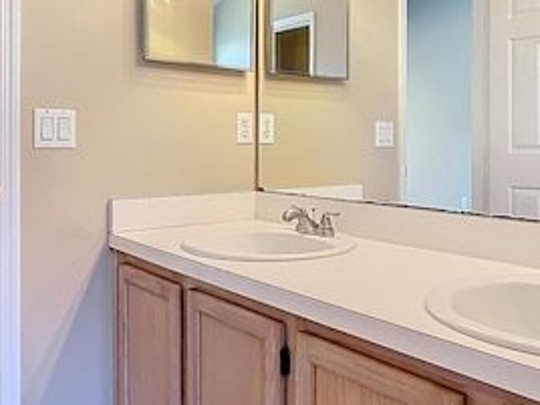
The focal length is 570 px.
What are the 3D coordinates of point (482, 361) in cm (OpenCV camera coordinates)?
(29, 22, 79)

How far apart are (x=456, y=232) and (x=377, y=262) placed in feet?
0.80

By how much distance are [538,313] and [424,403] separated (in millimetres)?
382

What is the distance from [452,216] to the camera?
147 centimetres

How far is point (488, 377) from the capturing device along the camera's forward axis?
2.59 feet

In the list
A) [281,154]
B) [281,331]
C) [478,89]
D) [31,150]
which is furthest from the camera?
[281,154]

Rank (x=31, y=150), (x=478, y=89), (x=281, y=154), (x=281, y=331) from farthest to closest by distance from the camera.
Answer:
1. (x=281, y=154)
2. (x=31, y=150)
3. (x=478, y=89)
4. (x=281, y=331)

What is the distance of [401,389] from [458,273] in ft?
1.37

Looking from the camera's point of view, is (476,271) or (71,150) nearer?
(476,271)

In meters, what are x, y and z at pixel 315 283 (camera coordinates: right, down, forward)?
(0.10, 0.16, 1.18)

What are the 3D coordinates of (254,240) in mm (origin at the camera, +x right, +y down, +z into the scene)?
(-39, 112, 1825)

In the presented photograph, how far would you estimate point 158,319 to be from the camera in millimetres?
1617

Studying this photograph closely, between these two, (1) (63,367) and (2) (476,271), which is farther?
(1) (63,367)

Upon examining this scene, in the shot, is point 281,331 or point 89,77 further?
point 89,77

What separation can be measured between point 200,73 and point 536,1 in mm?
1135

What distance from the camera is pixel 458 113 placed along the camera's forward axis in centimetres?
148

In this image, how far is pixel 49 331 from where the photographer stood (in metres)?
1.79

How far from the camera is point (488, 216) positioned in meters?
1.39

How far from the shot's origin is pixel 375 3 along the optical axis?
1.72m

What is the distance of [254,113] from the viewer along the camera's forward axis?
2150 mm

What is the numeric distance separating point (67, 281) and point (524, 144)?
1347 millimetres

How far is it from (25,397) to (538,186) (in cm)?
152

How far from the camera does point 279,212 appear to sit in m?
2.05
